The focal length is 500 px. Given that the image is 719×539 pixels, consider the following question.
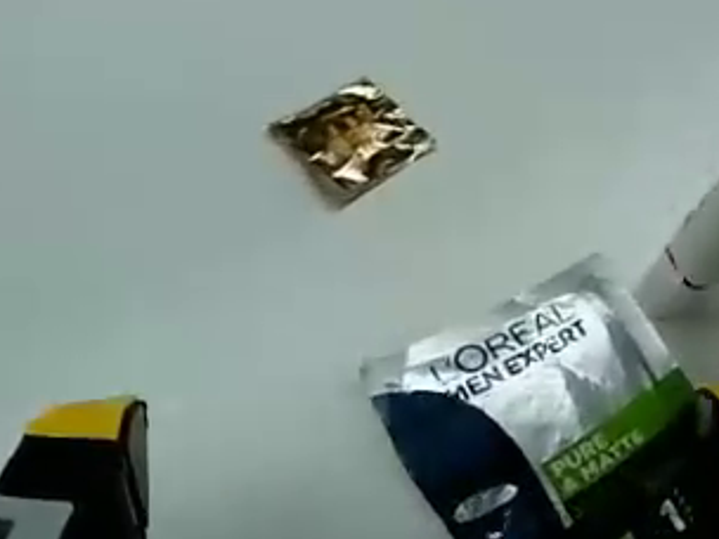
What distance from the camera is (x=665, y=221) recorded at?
0.219m

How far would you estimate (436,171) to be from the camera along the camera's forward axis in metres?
0.237

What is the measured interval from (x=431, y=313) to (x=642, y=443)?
0.102 m

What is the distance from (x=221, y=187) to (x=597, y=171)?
0.627 ft

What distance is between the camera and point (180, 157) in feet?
0.802

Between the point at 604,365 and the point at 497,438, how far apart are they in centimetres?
5.4

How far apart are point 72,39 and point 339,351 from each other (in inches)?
12.03

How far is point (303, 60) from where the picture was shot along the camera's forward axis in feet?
0.914

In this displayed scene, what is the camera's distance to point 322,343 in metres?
0.198

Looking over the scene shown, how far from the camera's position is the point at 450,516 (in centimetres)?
16.1

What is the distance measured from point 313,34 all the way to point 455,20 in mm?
95

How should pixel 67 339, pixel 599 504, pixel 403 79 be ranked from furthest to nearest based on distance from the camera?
pixel 403 79, pixel 67 339, pixel 599 504

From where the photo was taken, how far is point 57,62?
288 millimetres

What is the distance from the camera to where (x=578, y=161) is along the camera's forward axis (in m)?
0.238

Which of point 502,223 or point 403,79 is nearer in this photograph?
point 502,223

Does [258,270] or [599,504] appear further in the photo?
[258,270]

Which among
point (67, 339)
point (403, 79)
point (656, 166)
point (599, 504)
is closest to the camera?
point (599, 504)

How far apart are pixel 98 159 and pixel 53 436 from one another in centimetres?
20.2

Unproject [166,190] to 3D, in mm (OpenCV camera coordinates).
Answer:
(-97, -36, 235)

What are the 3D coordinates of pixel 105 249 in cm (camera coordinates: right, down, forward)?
(-12.3, -0.4, 21.9)

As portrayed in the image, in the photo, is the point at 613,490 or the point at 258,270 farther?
the point at 258,270

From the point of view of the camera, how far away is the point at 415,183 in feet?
0.767

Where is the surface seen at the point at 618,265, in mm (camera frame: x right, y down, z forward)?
(118, 2, 208)
